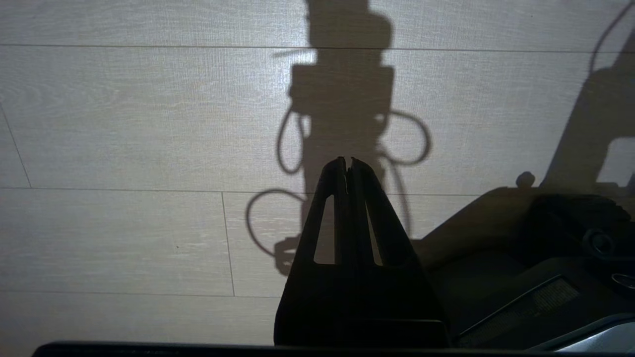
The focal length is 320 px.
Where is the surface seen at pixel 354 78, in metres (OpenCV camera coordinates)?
(0.046, -0.135, 0.410)

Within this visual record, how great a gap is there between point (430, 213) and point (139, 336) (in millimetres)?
570

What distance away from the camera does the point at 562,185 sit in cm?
46.5

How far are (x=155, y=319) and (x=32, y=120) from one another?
374 mm

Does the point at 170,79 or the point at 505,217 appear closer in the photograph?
the point at 170,79

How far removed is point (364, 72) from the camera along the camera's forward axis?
0.408 meters

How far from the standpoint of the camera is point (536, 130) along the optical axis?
0.434 metres

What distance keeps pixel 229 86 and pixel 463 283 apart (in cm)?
41.6

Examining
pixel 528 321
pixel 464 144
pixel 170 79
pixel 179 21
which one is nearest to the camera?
pixel 528 321

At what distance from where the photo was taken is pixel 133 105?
0.426m

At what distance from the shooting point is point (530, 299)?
0.298 meters

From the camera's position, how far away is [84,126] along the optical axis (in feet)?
1.438

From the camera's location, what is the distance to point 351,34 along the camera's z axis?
0.390m

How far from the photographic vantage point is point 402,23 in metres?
0.385

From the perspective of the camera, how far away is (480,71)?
40.5cm

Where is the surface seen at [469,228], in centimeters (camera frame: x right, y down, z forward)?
(23.2, 6.9, 49.4)

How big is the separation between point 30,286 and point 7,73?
0.367m

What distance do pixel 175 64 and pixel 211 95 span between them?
0.185 feet

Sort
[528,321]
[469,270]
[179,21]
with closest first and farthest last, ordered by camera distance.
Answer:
[528,321]
[179,21]
[469,270]

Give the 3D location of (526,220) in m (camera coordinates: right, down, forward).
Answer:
(0.314, 0.056, 0.483)

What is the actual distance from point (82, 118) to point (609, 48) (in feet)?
2.254

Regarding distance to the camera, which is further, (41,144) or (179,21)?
(41,144)

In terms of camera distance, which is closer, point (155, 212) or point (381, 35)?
point (381, 35)
